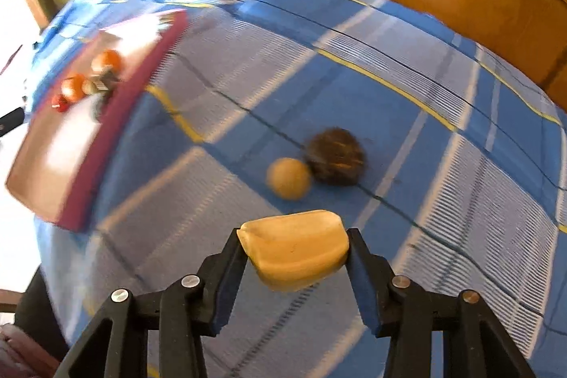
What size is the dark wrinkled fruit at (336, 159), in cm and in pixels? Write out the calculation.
Physical size ≈ 4.2 cm
Edge pixels: (322, 131), (349, 185)
Size in pixels = √((349 − 322)² + (185 − 131)²) = 60 px
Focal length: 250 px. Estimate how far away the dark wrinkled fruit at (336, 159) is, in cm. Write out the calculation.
Depth = focal length × physical size / size in pixels = 250 × 4.2 / 60 = 17.5 cm
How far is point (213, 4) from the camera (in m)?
0.288
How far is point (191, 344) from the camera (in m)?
0.048
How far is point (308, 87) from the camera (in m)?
0.220
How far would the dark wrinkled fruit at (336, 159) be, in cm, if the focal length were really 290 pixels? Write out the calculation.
Depth = focal length × physical size / size in pixels = 290 × 4.2 / 60 = 20.3 cm
